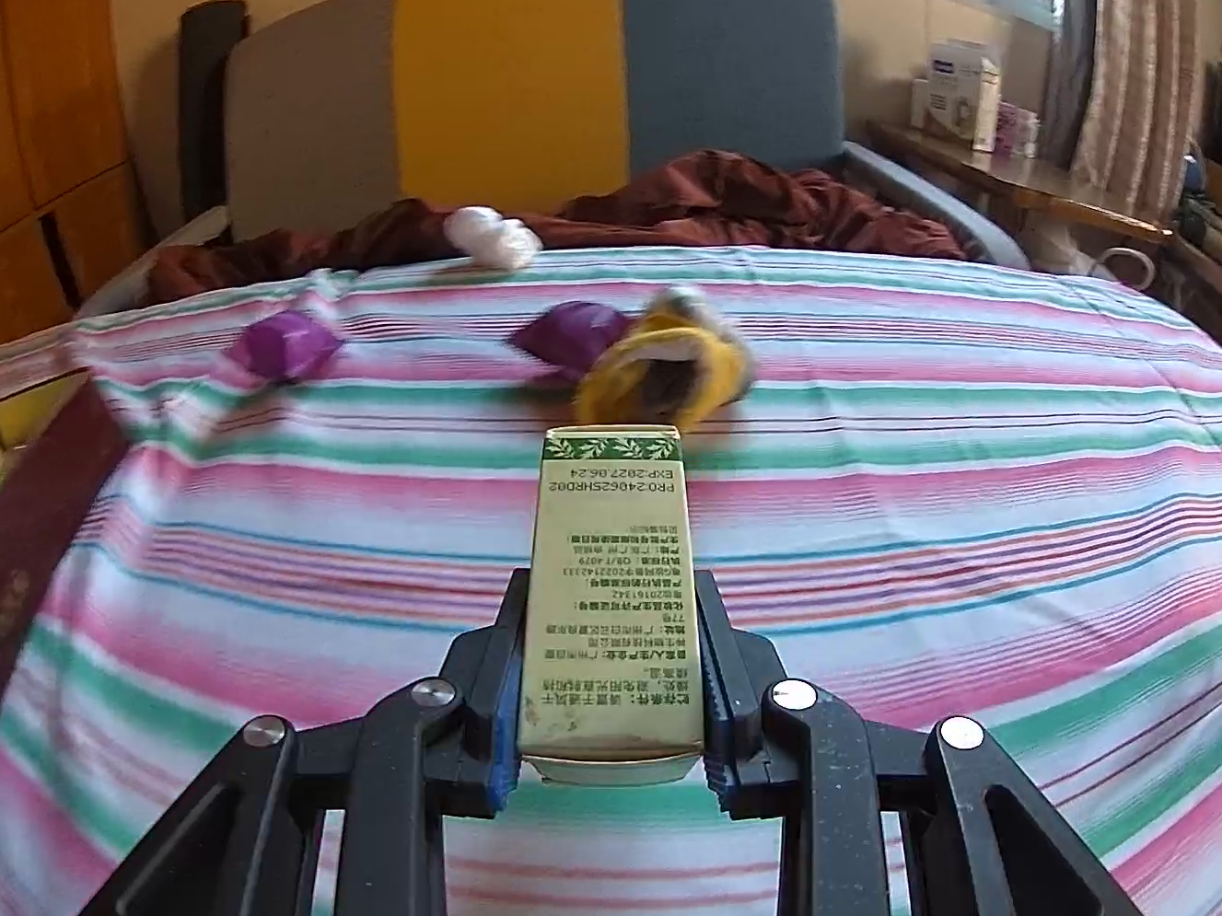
narrower than 10 mm, the slim green carton? (yes/no) no
How far off is the slim green carton at (608, 585) from the dark red blanket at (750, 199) in millimetres? Answer in a sentence. My estimate is 550 mm.
How far apart are the yellow knit roll at (668, 369) and the bed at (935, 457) in real space, point to point in millimetres? Tell me briefly. Roughly 128 mm in a straight line.
